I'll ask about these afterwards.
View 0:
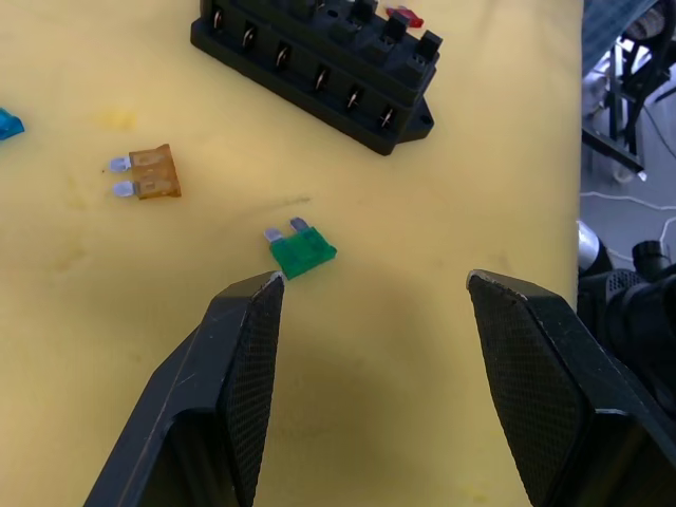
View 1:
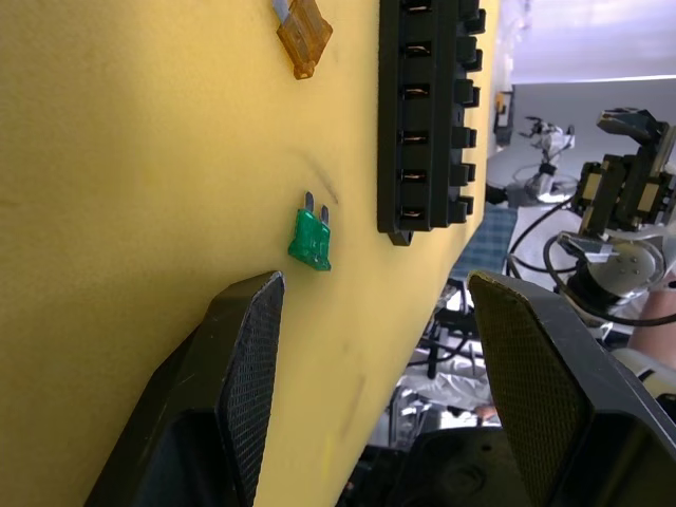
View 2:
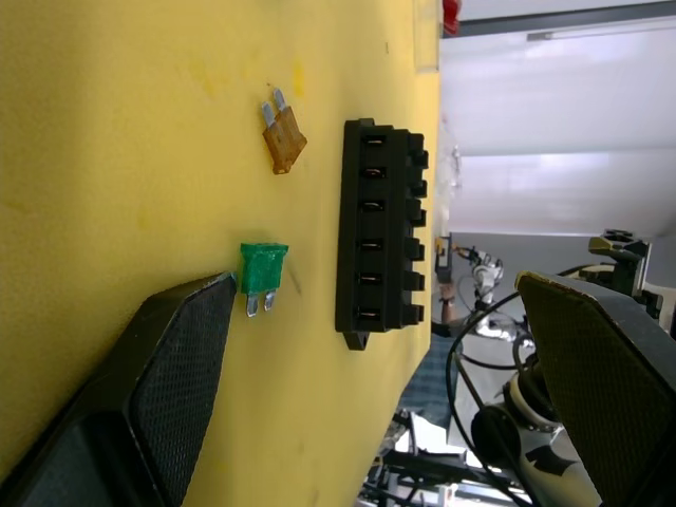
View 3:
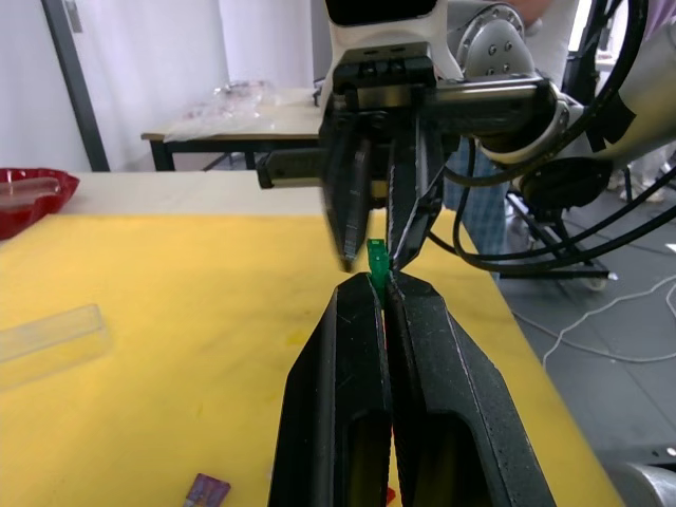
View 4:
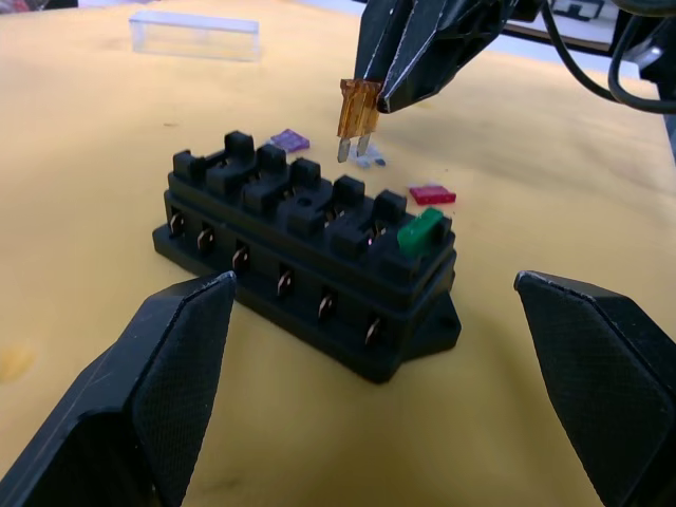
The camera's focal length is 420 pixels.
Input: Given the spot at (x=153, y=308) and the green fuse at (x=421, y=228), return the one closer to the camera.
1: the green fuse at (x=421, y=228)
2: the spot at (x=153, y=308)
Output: 2: the spot at (x=153, y=308)
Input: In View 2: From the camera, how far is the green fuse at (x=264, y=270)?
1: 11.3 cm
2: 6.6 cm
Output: 1: 11.3 cm
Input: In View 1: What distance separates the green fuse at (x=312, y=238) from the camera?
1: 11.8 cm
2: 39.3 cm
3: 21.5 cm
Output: 1: 11.8 cm
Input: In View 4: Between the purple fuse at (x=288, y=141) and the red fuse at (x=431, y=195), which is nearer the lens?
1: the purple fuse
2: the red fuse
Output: 2: the red fuse
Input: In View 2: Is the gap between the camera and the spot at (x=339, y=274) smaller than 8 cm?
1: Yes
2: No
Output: 2: No
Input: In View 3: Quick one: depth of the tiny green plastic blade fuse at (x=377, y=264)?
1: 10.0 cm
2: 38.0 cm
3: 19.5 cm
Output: 1: 10.0 cm
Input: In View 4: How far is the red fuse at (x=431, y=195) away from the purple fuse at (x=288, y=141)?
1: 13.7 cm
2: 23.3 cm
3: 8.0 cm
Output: 3: 8.0 cm
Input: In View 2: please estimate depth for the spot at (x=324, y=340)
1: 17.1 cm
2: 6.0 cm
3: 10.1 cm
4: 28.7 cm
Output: 1: 17.1 cm
